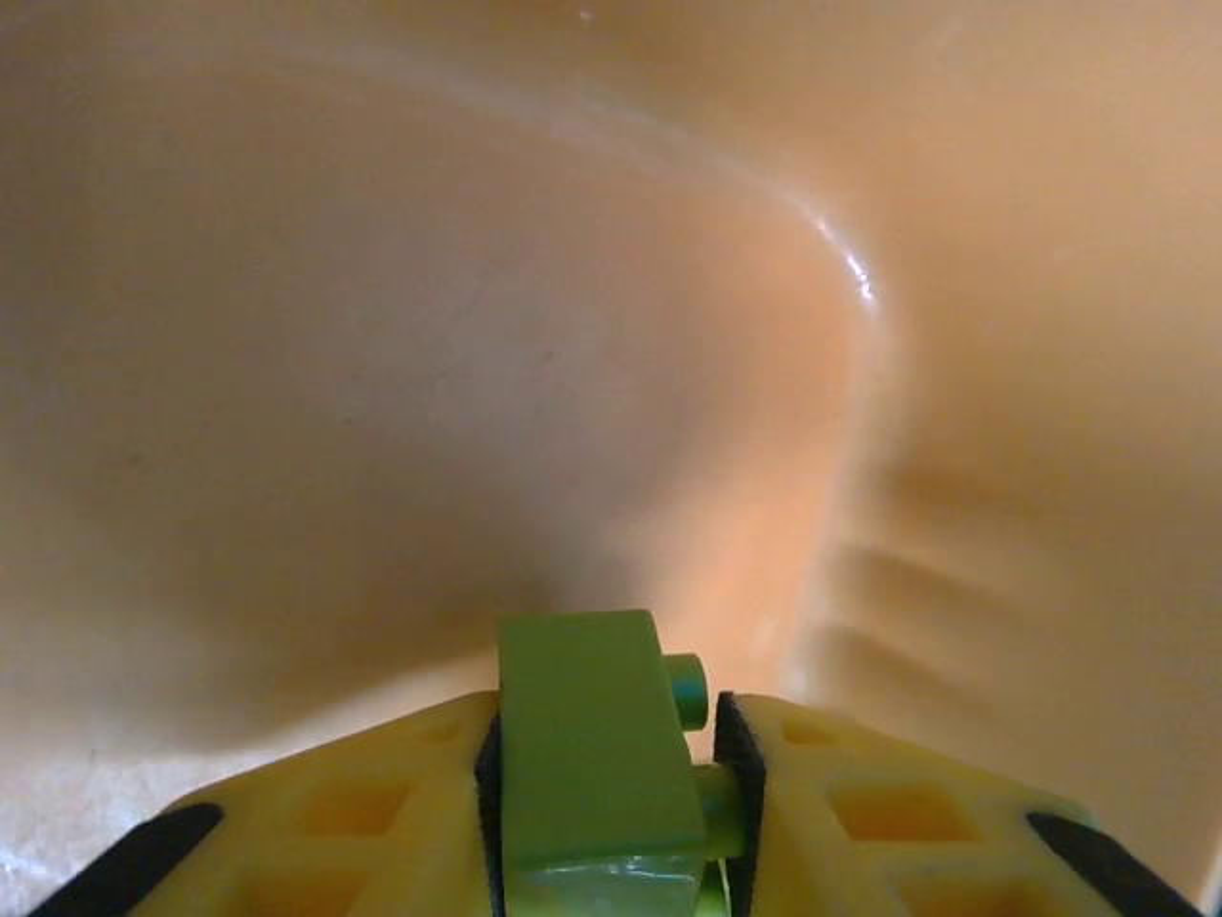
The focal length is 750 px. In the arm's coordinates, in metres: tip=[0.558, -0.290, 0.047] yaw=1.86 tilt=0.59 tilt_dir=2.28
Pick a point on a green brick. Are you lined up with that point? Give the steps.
Green brick: at (583, 726)
Where the gripper would land: (620, 730)
Offset right in the picture ~ -0.009 m
Offset up in the picture ~ 0.008 m
Picture right, in the arm's axes = (cos(yaw), sin(yaw)) = (cos(1.86), sin(1.86)) = (-0.285, 0.958)
Picture up, in the arm's axes = (-sin(yaw), cos(yaw)) = (-0.958, -0.285)
Move = offset right * picture right + offset up * picture up = -0.009 * (-0.285, 0.958) + 0.008 * (-0.958, -0.285) = (-0.005, -0.011) m
Goal = tip + move = (0.558, -0.290) + (-0.005, -0.011) = (0.553, -0.301) m
Length of the move = sqrt((-0.005)**2 + (-0.011)**2) = 0.012 m
Lined up (within 0.02 m)? 0.012 < 0.02, so yes
